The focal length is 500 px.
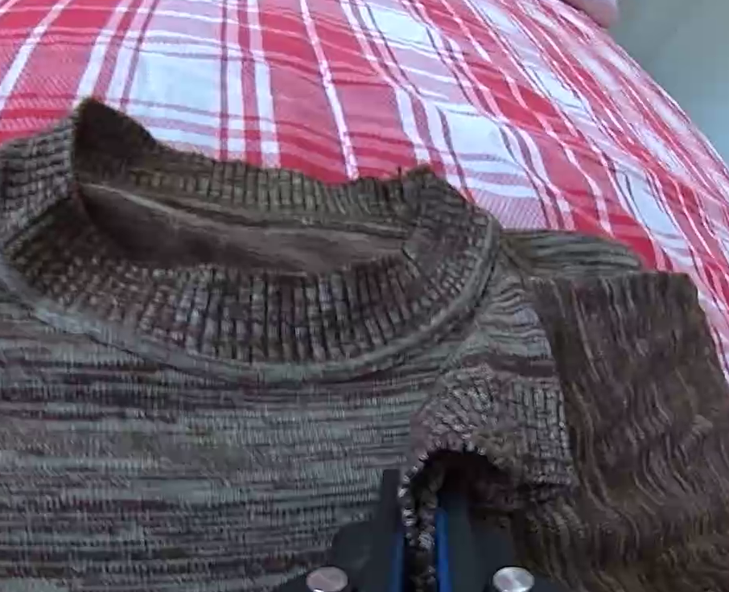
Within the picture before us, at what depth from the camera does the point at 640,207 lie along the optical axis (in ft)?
1.042

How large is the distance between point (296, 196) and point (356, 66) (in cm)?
14.4

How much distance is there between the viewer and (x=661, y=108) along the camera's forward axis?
2.050 feet

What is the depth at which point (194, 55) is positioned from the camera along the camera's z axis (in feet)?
0.720

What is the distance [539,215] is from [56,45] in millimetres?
266

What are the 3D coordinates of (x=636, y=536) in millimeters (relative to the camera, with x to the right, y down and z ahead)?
(87, 76, 127)

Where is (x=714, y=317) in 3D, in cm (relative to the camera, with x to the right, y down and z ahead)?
(23.1, 0.7, 26.9)

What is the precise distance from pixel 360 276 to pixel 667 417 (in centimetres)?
13.1

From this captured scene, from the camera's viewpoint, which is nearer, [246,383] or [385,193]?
[246,383]

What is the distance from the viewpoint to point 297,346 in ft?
0.435

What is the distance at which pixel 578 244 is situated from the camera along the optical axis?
0.205 metres

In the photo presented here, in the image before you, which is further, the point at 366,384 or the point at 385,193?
the point at 385,193

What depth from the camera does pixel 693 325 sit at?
19.2cm

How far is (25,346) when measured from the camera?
0.349 ft

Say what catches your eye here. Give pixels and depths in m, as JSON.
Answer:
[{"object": "brown striped knit sweater", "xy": [114, 441], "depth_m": 0.104}]

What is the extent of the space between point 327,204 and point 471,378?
0.081m

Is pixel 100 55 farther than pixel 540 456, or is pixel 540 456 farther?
pixel 100 55

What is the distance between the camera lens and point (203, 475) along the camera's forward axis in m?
0.106
